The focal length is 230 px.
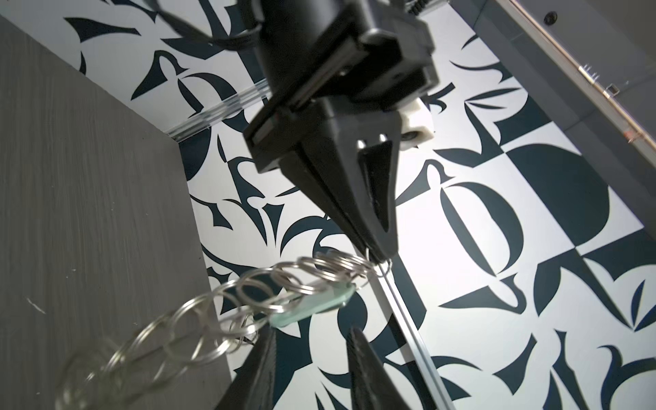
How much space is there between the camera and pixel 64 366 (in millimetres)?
261

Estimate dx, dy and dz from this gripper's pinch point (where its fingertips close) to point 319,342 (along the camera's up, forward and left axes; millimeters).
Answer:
(-248, 448, -15)

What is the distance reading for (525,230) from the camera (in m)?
0.523

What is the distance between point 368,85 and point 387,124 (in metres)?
0.034

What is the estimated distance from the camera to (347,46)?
82 millimetres

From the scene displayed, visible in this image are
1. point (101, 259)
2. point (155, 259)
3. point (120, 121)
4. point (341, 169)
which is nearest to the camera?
point (341, 169)

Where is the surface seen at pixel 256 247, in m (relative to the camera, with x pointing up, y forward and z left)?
(-0.102, 0.625, 0.155)

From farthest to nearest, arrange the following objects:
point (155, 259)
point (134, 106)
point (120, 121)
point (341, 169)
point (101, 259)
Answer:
point (134, 106) > point (120, 121) > point (155, 259) > point (101, 259) > point (341, 169)

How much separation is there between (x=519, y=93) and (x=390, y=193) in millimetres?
743

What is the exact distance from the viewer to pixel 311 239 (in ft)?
1.994

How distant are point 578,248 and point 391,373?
0.480 metres

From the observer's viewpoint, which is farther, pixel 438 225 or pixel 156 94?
pixel 156 94

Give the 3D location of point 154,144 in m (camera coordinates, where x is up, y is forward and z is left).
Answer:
(0.153, 0.596, 0.412)

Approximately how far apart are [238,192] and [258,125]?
1.917ft

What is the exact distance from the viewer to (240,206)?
66.3 cm

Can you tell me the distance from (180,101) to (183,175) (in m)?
0.204

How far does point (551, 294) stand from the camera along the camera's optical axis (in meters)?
0.485

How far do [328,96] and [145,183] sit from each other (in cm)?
55.5

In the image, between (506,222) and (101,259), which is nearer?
(101,259)

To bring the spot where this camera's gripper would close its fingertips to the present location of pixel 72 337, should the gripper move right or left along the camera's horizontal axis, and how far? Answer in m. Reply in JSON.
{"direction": "left", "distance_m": 0.293}

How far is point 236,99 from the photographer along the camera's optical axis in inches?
28.79

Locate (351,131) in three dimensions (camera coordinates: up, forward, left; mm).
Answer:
(33, 106, -17)

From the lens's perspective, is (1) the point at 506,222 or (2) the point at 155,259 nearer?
(2) the point at 155,259

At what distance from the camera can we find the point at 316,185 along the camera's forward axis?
11.9 centimetres

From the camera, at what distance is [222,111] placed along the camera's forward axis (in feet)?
2.410

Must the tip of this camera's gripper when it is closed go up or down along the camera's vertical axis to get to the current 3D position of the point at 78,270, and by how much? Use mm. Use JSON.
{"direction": "down", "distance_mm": 30}

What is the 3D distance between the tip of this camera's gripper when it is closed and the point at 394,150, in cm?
10.4
